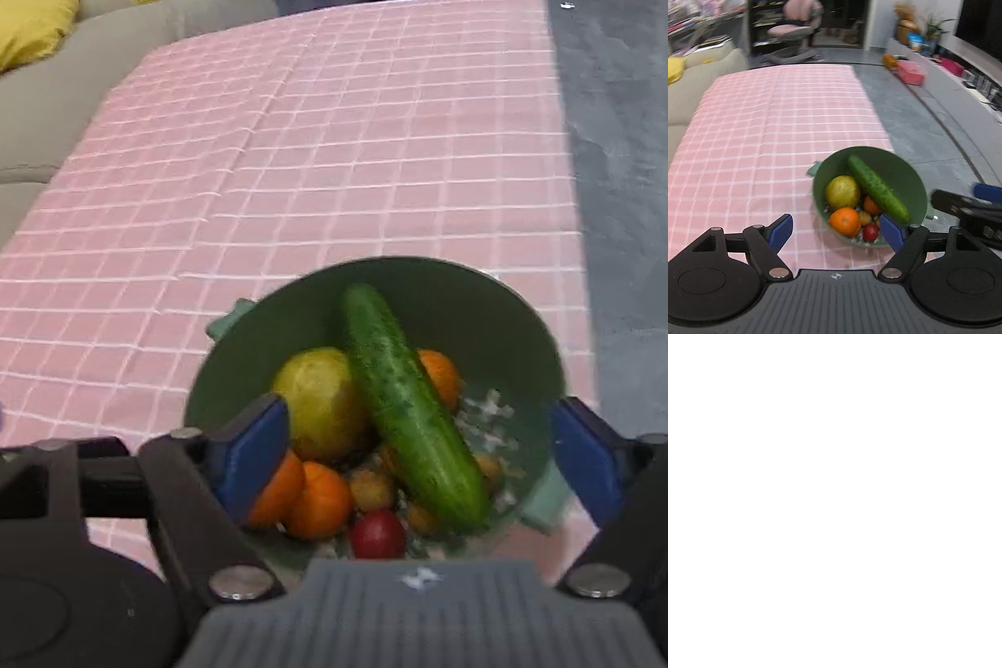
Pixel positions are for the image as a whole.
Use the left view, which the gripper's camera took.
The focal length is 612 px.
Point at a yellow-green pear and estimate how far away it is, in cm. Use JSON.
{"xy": [322, 399], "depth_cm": 32.6}
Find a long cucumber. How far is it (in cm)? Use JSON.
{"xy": [411, 407], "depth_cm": 29.1}
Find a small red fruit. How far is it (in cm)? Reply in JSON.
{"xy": [378, 533], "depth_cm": 30.0}
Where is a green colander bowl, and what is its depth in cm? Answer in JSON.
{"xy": [528, 342], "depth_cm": 32.3}
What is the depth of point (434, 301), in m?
0.36
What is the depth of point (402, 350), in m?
0.32
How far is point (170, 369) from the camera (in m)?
0.43
